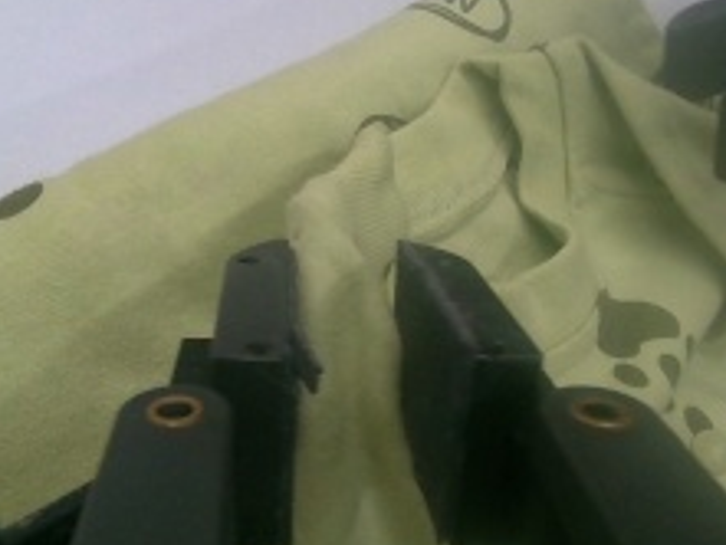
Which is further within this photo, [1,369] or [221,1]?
[221,1]

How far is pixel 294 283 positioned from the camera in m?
0.100

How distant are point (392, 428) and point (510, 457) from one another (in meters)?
0.023

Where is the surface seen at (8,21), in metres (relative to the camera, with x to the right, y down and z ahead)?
(-0.100, -0.071, 0.190)

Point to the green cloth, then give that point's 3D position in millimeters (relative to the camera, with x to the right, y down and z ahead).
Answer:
(346, 247), at (-3, -4, 118)

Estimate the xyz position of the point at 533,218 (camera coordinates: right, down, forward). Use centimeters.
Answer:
(3.9, -1.3, 17.5)

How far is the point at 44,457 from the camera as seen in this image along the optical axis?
94 millimetres

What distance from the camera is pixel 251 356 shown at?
0.258ft

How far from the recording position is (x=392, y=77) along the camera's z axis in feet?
0.568

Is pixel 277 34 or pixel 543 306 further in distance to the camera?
pixel 277 34

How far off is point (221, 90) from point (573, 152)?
0.095 m

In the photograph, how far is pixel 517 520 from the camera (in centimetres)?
8.1

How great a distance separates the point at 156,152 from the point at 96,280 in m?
0.034

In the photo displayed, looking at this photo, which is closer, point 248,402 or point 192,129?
point 248,402

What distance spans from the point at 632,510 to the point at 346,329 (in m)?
0.052

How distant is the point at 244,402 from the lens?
0.078m

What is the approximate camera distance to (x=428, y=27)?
0.613 feet

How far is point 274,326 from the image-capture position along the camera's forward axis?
0.279ft
